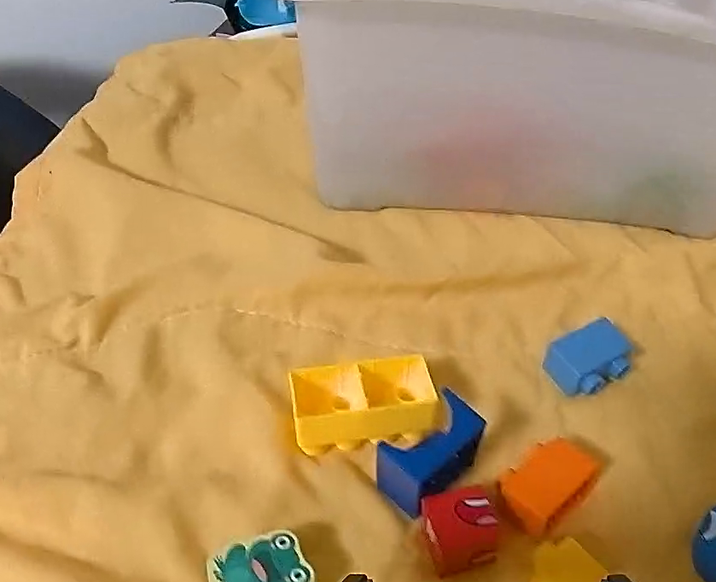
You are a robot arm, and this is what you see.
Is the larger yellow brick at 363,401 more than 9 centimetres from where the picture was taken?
Yep
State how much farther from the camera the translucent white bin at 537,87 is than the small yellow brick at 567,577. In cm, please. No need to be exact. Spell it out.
Eleven centimetres
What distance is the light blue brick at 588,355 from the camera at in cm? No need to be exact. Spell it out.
Twenty-two centimetres
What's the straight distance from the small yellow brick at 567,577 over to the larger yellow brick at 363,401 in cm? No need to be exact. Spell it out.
Eight centimetres
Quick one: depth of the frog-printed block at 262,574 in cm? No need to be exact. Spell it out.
Seventeen centimetres
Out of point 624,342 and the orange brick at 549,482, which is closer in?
The orange brick at 549,482
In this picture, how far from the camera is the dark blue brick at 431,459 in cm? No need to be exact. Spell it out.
Eighteen centimetres
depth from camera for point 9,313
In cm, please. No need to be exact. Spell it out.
Twenty-eight centimetres
